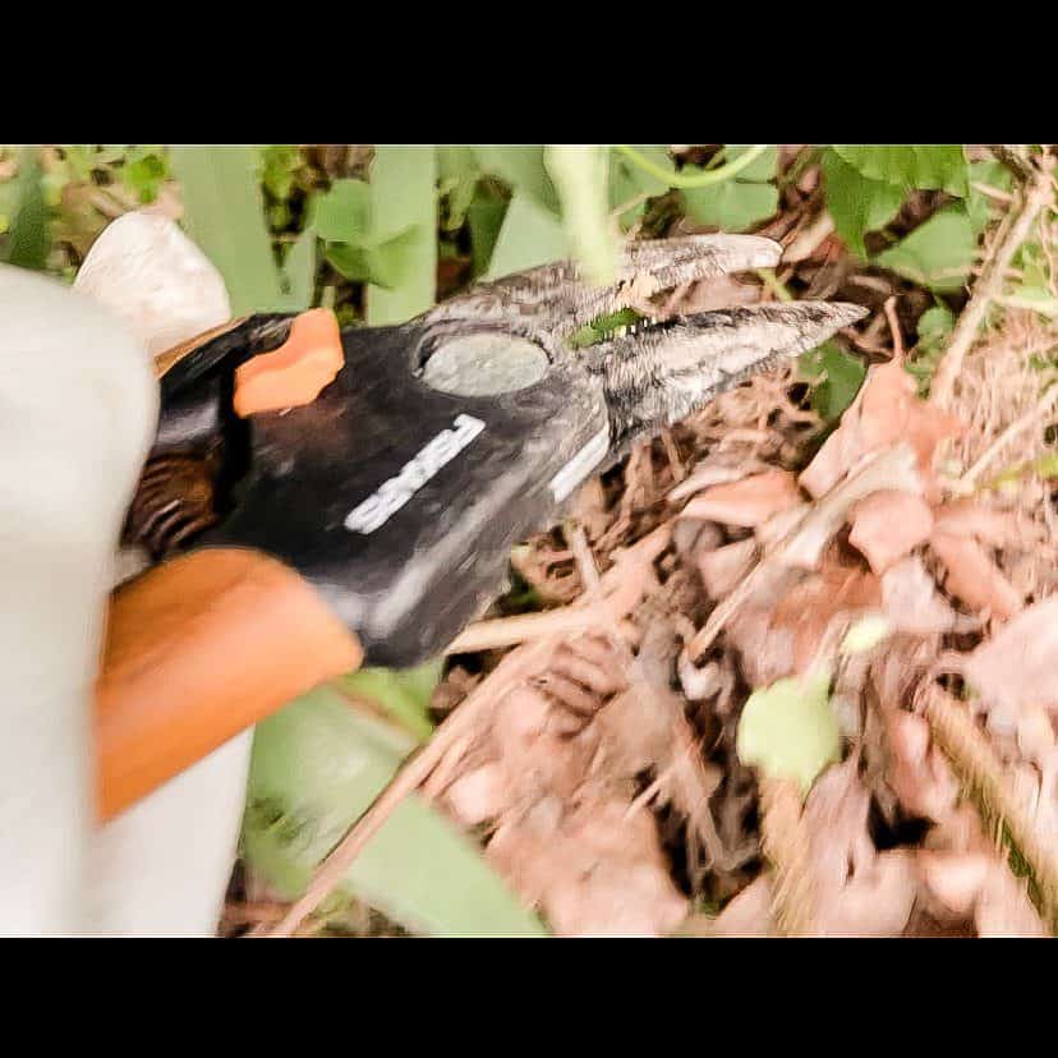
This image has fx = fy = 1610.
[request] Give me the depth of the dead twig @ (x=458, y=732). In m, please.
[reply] Roughly 0.273 m from the viewpoint.
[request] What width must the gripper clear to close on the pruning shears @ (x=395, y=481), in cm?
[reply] Around 5.6 cm, I'd say.
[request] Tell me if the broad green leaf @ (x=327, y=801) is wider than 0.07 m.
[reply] No
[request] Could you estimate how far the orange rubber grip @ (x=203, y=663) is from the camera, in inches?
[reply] Its depth is about 9.1 in.
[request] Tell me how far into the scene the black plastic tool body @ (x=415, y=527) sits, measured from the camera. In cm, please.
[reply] Maybe 25.1 cm.
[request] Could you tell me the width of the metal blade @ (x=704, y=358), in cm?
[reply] I'd estimate 1.4 cm.
